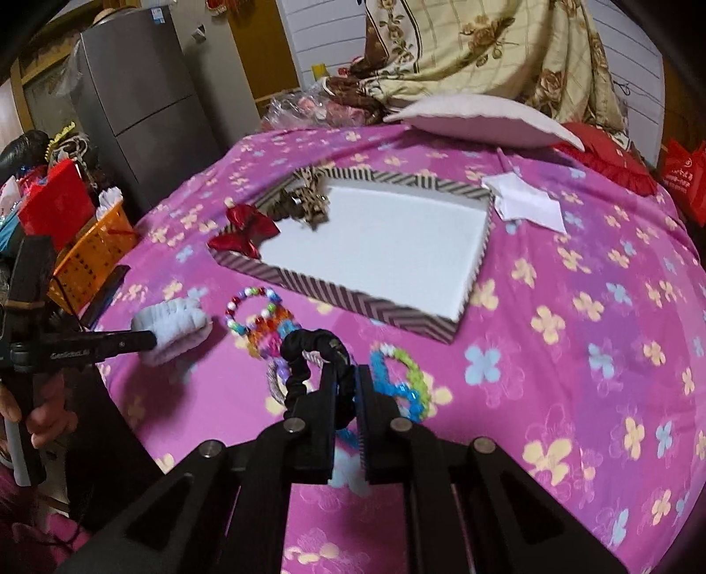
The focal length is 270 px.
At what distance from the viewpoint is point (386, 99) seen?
72.4cm

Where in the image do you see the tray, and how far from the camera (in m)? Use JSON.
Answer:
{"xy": [353, 300], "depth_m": 0.241}

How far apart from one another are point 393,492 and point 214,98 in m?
2.054

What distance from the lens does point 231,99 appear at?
126.7cm

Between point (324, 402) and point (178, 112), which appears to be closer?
point (324, 402)

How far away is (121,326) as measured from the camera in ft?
1.095

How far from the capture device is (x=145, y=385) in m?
0.252

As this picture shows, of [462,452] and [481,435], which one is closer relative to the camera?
[462,452]

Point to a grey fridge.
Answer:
[146,97]

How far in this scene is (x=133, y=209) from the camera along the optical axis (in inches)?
42.80

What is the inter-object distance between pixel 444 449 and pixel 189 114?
1.693m

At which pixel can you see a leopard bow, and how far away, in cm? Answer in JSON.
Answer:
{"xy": [305, 203], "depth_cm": 34.5}

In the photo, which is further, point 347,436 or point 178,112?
point 178,112

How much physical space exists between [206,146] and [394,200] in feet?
4.763

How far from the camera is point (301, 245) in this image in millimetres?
349

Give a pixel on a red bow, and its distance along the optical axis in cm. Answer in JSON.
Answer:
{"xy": [243, 232], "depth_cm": 34.0}

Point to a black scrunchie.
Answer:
[309, 349]

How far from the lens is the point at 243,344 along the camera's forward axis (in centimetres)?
26.6

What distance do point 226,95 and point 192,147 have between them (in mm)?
480

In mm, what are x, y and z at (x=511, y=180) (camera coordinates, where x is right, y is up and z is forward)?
(278, 197, 343)

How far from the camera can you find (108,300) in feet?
1.272

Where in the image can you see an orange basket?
[88, 261]

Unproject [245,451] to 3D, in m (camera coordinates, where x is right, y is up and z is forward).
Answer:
(-0.030, -0.046, 0.071)
